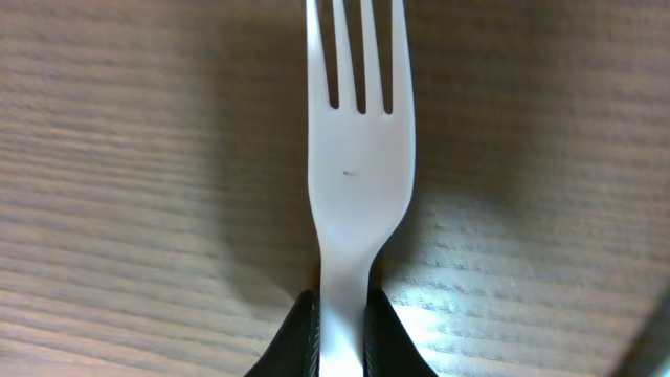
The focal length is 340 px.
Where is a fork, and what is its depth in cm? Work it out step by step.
Pixel: (361, 142)
Endpoints: (309, 188), (411, 187)
Apparent size = sqrt((411 - 309)**2 + (188 - 187)**2) = 102 px
Physical size ~ 2.5 cm
Distance from the camera = focal length * physical size / apparent size = 340 * 2.5 / 102 = 8.3 cm
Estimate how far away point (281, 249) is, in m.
0.09
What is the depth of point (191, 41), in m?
0.08
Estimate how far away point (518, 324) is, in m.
0.10
